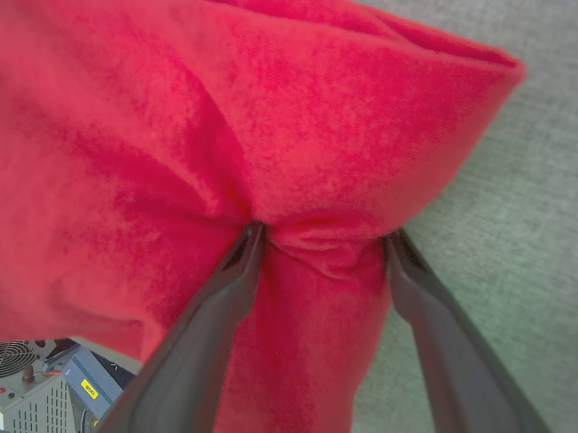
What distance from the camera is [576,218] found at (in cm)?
6.8

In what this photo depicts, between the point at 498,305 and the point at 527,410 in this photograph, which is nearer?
the point at 527,410

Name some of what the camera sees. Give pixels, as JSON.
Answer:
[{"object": "fan grille", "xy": [0, 373]}]

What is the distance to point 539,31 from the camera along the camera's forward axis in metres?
0.062

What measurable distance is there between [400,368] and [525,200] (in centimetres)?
6.8

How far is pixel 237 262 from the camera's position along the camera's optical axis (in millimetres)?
89

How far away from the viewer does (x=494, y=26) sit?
6.5 centimetres

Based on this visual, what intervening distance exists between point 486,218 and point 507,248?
10 mm

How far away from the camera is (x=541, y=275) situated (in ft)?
0.244

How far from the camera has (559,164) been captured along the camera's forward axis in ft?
0.220

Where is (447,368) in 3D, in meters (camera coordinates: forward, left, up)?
(0.060, -0.034, -0.033)

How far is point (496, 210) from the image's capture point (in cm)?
7.5

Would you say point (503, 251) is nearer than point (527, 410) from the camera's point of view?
No

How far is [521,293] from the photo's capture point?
3.04 inches

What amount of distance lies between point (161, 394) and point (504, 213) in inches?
3.59

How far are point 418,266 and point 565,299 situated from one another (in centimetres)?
4.2

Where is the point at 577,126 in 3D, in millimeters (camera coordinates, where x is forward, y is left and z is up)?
(64, -70, 22)
